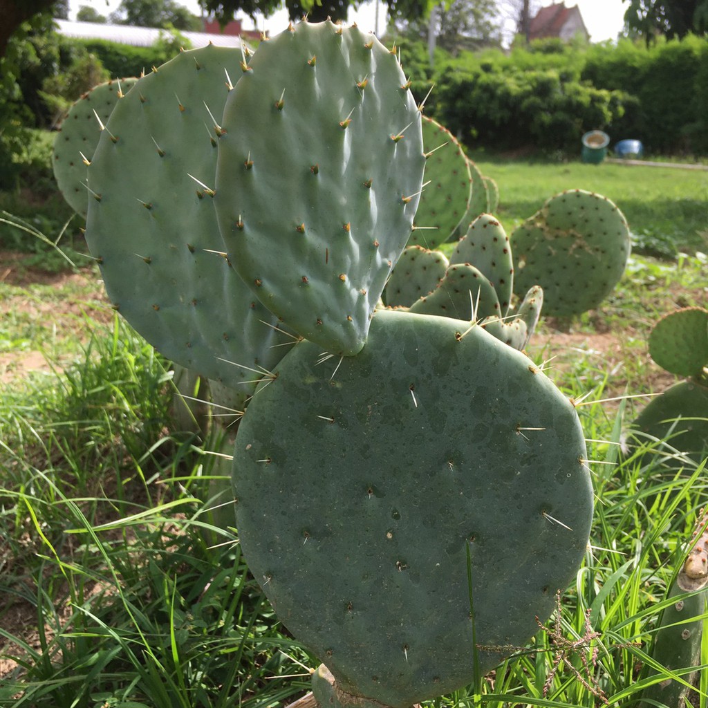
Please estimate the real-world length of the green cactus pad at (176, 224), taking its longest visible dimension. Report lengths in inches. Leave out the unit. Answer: 11.0
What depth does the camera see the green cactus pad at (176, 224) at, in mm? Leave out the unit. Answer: 837
